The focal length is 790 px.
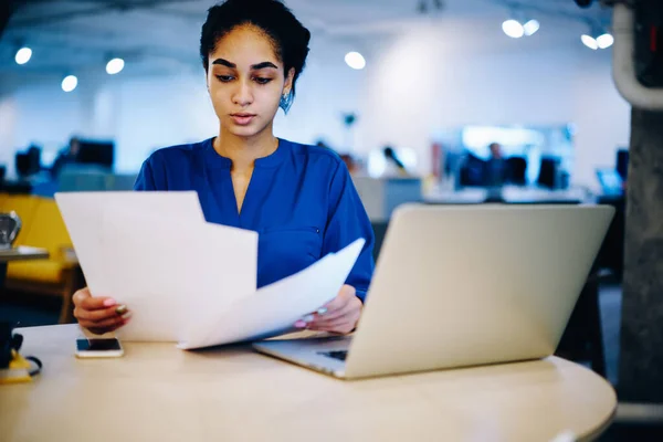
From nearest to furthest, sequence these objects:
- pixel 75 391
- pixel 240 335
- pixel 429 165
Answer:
pixel 75 391, pixel 240 335, pixel 429 165

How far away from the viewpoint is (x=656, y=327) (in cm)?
368

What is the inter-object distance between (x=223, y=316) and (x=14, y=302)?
544 centimetres

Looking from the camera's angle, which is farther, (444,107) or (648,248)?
(444,107)

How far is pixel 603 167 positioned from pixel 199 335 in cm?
1202

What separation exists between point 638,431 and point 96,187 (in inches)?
231

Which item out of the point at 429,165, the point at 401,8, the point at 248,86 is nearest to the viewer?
the point at 248,86

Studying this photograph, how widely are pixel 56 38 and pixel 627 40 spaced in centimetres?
1367

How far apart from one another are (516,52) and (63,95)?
35.9 feet

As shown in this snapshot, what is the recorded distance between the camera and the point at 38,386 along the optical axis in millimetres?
1056

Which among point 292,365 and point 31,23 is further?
point 31,23

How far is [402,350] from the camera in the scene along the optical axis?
3.55 ft

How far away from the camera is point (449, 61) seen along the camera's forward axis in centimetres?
1327

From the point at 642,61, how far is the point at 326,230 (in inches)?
99.2

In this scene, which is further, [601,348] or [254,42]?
[601,348]

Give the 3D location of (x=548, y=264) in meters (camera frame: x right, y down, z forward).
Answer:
(0.31, 0.06, 1.13)

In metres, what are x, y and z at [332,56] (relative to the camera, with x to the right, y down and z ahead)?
(0.01, -3.14, 15.09)

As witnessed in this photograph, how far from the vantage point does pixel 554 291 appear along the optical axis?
1171 millimetres

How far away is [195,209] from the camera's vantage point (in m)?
1.10

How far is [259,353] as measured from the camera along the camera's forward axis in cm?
127

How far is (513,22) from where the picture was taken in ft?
29.1

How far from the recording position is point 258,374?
114 centimetres

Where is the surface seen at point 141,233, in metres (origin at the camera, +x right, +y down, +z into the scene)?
(-0.27, 0.02, 1.13)
